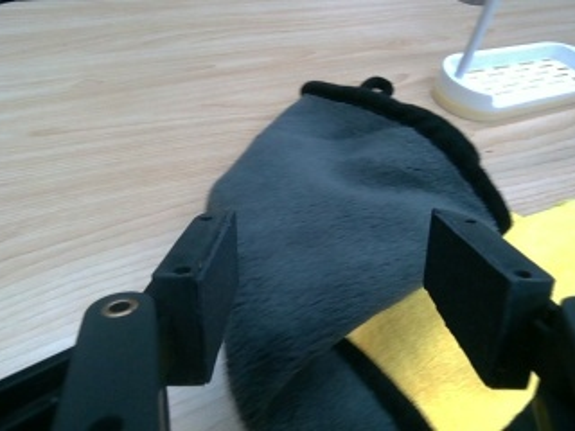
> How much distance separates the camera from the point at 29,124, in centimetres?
Approximately 27.5 cm.
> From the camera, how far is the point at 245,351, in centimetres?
The point at 245,351 sits about 12.9 cm away.
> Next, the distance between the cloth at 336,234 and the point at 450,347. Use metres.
0.055 m
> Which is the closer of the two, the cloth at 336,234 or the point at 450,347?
The point at 450,347 is nearer.
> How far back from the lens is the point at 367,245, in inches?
I'd say 5.6 in.
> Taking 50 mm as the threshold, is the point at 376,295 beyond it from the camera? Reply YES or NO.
YES.
